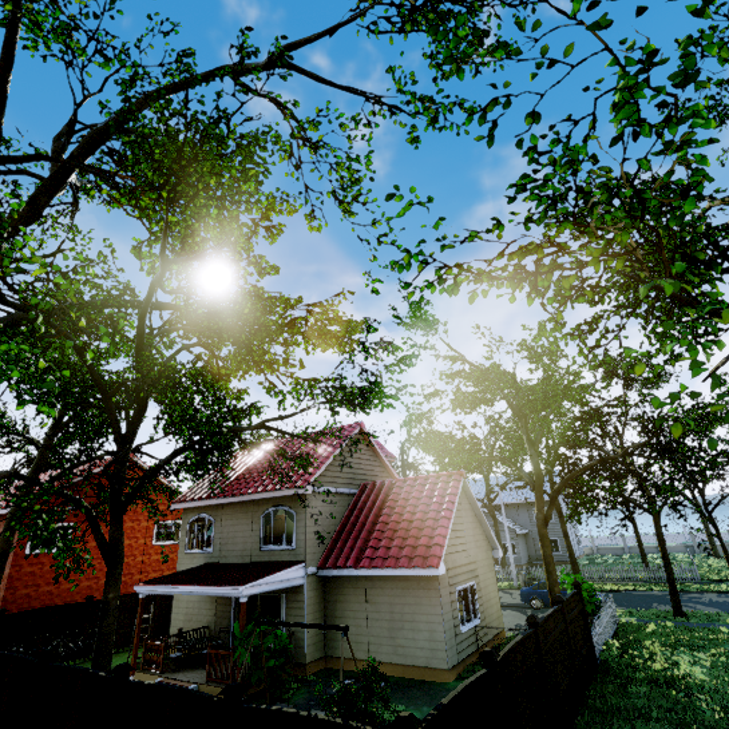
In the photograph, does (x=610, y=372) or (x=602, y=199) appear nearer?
(x=602, y=199)

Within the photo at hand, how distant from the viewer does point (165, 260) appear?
973cm

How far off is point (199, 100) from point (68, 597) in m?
27.7

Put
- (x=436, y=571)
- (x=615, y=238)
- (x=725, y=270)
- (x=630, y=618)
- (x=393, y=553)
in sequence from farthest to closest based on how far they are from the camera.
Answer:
1. (x=630, y=618)
2. (x=393, y=553)
3. (x=436, y=571)
4. (x=725, y=270)
5. (x=615, y=238)

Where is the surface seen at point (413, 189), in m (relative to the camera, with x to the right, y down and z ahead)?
(0.48, -1.69, 4.03)

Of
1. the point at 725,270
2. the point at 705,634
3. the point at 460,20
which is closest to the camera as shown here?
the point at 460,20

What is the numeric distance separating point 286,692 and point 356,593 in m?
3.78

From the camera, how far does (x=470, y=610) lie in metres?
17.8

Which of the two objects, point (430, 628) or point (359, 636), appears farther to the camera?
point (359, 636)

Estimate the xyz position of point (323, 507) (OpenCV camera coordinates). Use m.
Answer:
(-1.74, 6.03, 18.55)

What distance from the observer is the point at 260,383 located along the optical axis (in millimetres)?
8750

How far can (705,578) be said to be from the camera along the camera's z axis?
31545 mm

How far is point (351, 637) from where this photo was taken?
16.4m

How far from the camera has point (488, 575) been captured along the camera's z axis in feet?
62.1

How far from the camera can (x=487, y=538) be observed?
19930 mm

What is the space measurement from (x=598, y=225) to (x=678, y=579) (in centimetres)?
3805

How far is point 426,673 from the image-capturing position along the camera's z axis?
575 inches

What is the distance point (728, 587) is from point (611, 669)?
20715 mm

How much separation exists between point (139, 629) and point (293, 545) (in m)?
6.46

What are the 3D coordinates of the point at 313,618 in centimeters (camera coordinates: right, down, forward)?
(-189, 951, 1667)

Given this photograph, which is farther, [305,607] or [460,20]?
[305,607]

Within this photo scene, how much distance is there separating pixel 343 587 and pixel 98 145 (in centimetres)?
1796

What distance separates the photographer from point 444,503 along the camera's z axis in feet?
56.5
